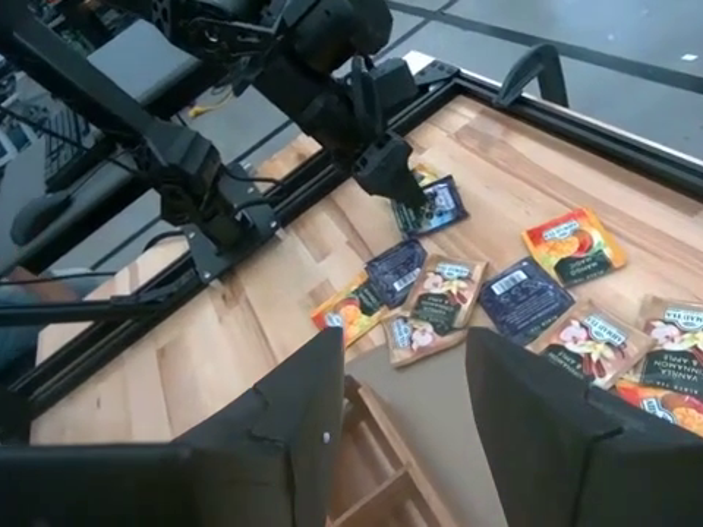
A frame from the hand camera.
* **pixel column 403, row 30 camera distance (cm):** 281.7
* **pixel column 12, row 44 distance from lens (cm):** 43.8
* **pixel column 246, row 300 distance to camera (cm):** 58.0
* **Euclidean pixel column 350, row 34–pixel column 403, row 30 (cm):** 273.5
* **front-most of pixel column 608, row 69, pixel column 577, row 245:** pixel column 577, row 245
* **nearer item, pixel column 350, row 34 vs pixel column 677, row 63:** pixel column 350, row 34
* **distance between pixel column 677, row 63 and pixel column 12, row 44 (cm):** 198.6
